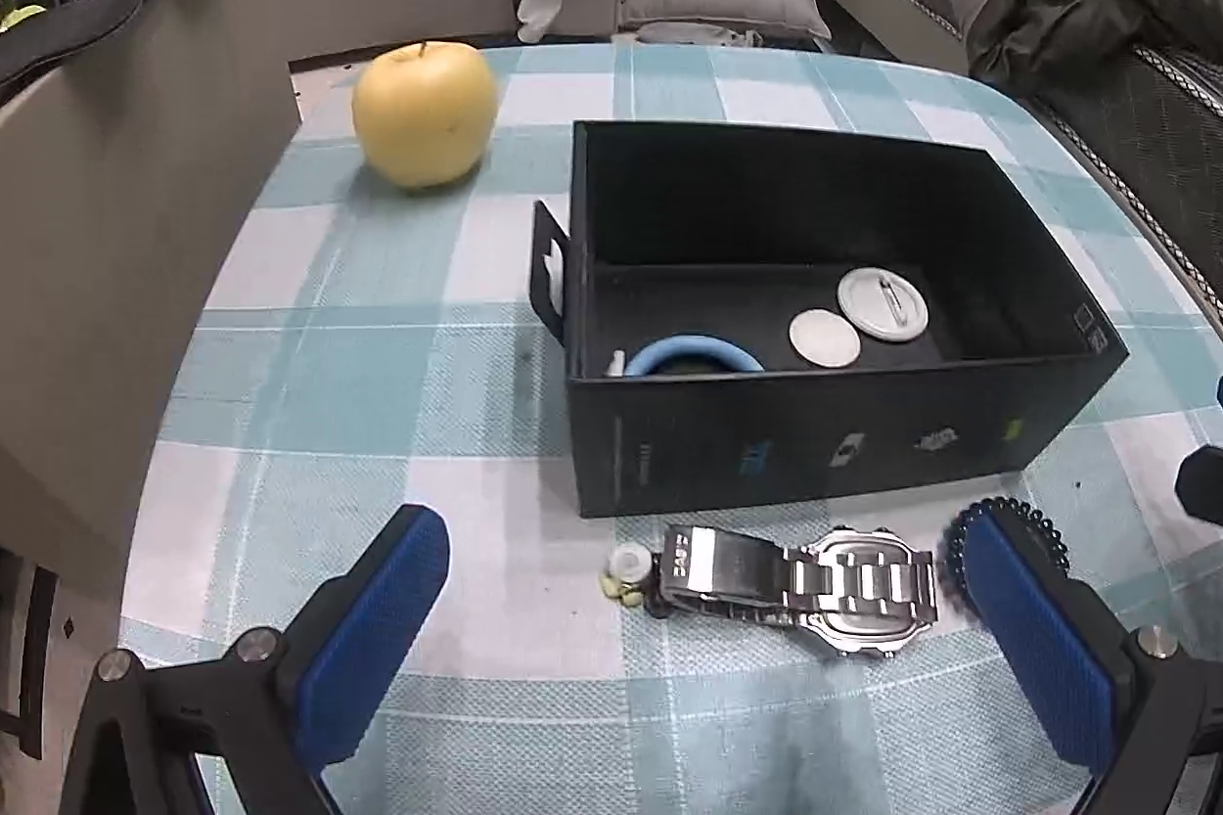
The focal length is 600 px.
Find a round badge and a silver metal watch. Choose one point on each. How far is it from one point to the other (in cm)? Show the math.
Round badge: at (880, 300), depth ≈ 25.5 cm
Silver metal watch: at (863, 592), depth ≈ 16.0 cm
Offset across the image ≈ 9.6 cm
Depth offset = 25.5 - 16.0 = 9.5 cm
Straight-line distance = sqrt(offset across the image^2 + depth offset^2) = sqrt(9.6^2 + 9.5^2) = 13.5 cm
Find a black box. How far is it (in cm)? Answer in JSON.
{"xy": [701, 229], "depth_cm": 24.4}
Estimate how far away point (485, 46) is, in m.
1.14
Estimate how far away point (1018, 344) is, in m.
0.21
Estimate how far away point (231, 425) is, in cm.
17.8
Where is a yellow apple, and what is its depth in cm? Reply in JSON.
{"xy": [423, 106], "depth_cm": 23.1}
